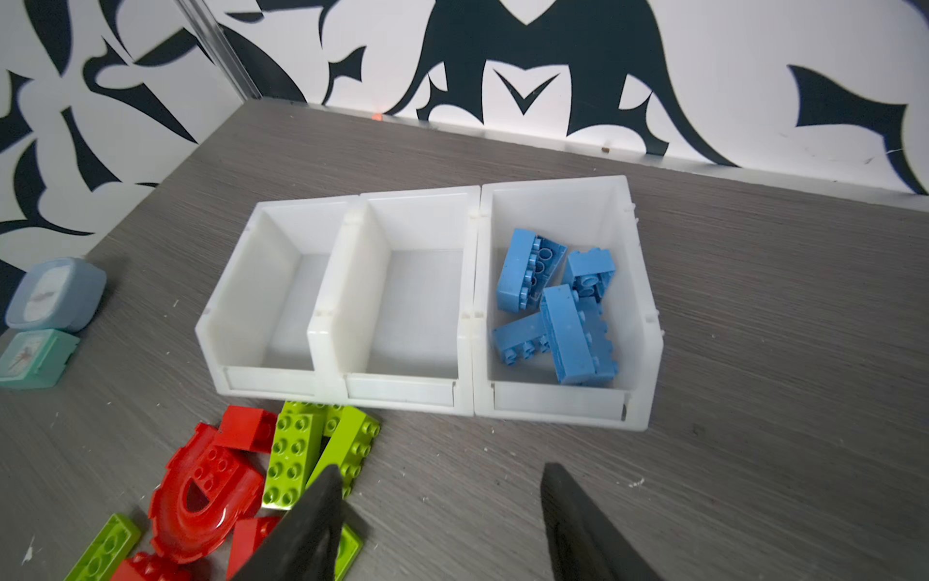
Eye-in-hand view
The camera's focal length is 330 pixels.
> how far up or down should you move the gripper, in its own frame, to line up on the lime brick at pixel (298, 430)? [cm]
You'd move 11.9 cm down.
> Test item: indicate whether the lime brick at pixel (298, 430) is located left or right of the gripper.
For the lime brick at pixel (298, 430), it's left.
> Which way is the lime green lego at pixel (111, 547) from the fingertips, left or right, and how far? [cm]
About 28.7 cm to the left, I think.
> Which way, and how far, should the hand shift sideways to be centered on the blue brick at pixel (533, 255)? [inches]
I'd say 3.1 in to the right.
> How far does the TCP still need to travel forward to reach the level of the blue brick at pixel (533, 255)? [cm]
I'd say 19.9 cm.
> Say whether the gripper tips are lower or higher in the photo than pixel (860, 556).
The gripper tips are higher in the photo.
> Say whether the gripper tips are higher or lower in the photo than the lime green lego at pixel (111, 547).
The gripper tips are higher in the photo.
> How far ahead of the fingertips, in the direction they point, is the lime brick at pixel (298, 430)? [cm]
Roughly 12.3 cm ahead of the tips.
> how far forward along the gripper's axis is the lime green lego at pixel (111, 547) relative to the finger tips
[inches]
Around 3.9 in forward.
